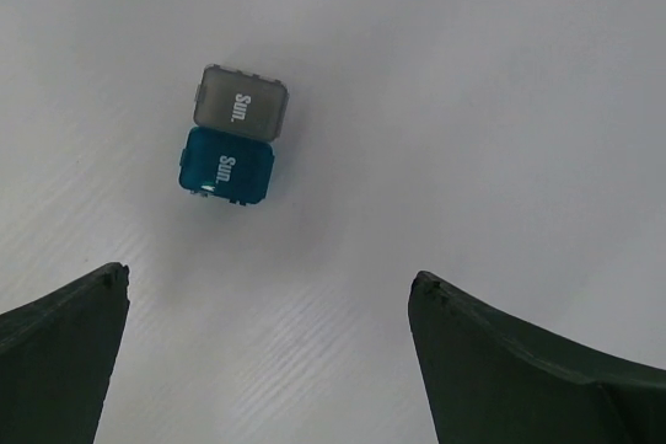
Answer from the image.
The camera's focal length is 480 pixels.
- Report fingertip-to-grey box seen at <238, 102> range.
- ~95 millimetres
